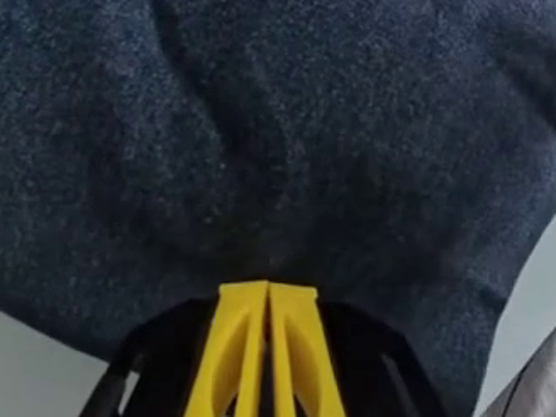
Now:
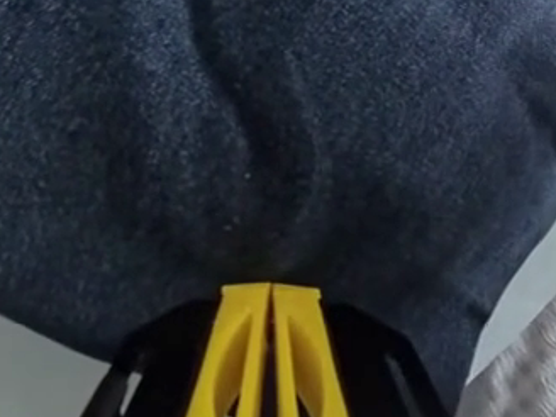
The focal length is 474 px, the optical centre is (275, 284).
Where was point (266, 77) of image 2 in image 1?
[231, 71]
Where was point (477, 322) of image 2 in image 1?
[492, 310]
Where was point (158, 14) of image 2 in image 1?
[126, 26]
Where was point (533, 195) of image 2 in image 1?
[532, 171]
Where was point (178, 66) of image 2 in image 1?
[148, 70]
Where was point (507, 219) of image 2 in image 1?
[507, 196]
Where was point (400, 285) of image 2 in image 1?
[399, 271]
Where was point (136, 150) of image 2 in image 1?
[113, 147]
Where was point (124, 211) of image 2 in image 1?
[107, 206]
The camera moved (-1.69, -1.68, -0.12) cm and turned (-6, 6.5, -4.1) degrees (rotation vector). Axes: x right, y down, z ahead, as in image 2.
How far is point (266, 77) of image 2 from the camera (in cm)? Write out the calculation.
In image 1: (231, 71)
Lens distortion: too large to triangulate
Depth ≈ 10.4 cm
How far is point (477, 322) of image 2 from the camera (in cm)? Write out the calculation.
In image 1: (492, 310)
Lens distortion: too large to triangulate
Depth ≈ 16.0 cm
